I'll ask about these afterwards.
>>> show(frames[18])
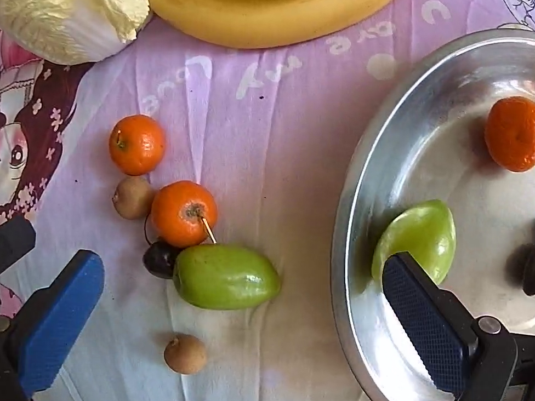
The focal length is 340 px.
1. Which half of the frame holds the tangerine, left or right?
right
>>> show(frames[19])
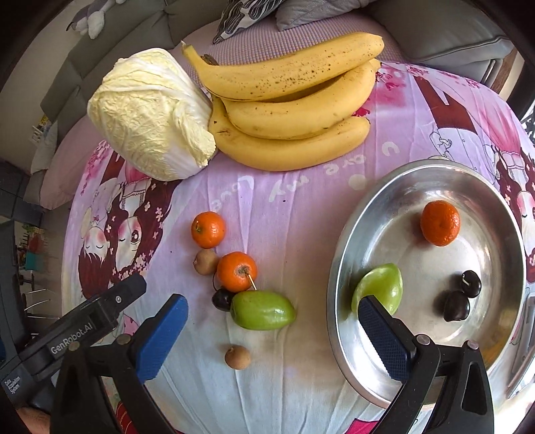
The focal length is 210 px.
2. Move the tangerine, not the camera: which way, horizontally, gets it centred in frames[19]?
left
